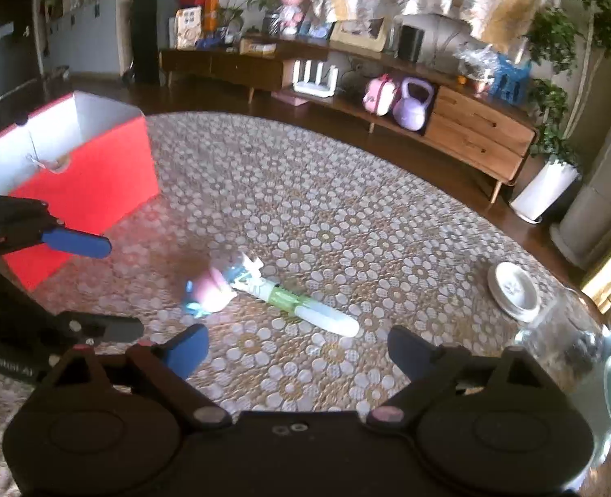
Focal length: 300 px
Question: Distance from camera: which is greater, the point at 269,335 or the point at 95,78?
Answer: point at 95,78

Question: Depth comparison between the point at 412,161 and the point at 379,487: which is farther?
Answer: point at 412,161

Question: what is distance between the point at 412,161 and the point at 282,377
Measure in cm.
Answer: 151.1

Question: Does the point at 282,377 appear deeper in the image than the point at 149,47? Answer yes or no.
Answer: No

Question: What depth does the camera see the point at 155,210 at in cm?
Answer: 32.1

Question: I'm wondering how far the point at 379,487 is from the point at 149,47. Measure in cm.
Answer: 269.4

